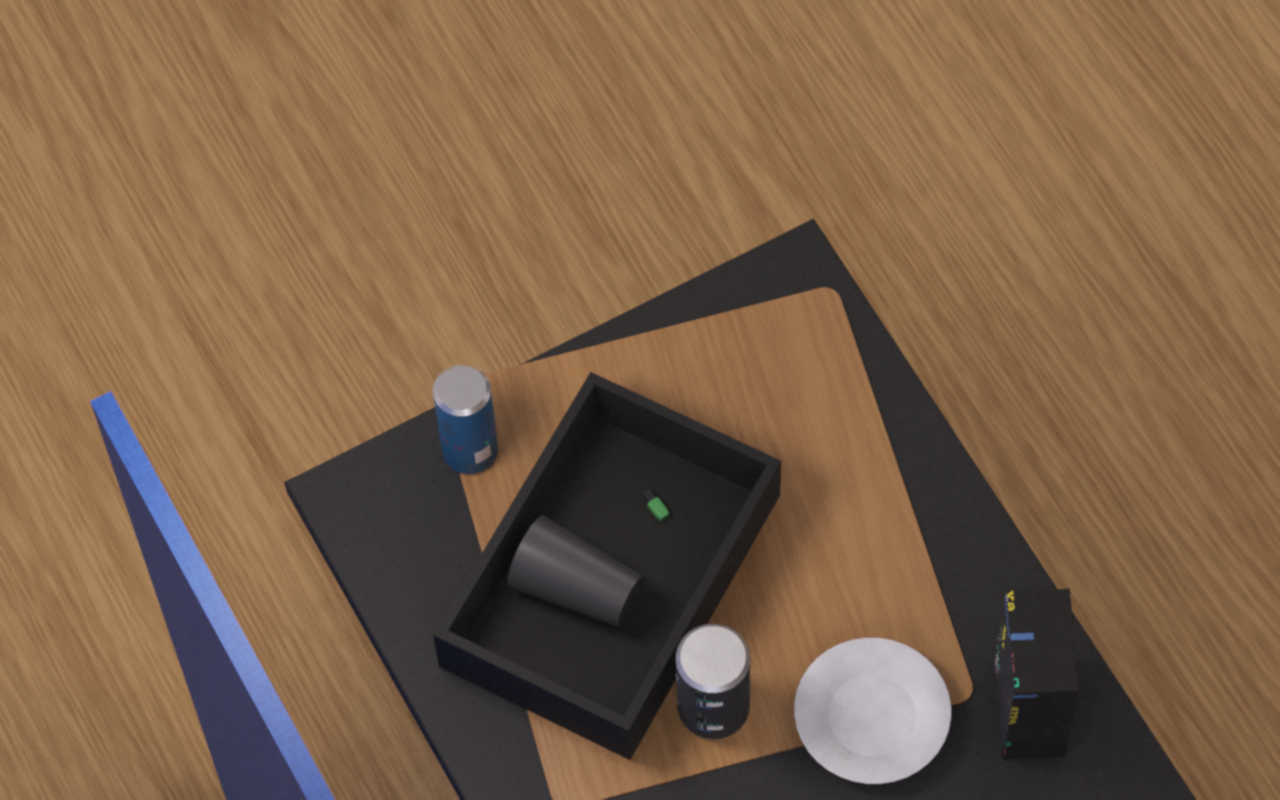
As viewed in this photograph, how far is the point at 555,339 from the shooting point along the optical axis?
14.506ft

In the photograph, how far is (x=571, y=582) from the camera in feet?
11.38

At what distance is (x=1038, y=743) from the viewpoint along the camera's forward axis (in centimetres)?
342.1

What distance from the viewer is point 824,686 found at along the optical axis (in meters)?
3.48

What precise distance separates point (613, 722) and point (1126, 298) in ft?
4.12

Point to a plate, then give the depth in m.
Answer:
(872, 710), 3.472 m

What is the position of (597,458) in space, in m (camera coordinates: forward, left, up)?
(3.593, 0.040, -0.055)

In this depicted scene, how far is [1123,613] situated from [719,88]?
820mm

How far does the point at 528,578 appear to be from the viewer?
3.48 meters

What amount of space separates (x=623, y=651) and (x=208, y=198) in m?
1.22

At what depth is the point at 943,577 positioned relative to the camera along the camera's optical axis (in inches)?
139.23

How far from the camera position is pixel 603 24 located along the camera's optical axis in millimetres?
4611

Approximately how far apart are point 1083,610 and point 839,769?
0.89m

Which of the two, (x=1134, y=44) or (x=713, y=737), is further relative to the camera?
(x=1134, y=44)

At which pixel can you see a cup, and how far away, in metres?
(574, 574), 3.468 metres

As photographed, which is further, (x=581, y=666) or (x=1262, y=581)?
(x=1262, y=581)

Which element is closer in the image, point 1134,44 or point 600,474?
point 600,474

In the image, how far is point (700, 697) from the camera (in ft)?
11.08

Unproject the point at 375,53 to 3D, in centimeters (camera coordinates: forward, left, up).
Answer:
(460.0, 32.0, 41.9)
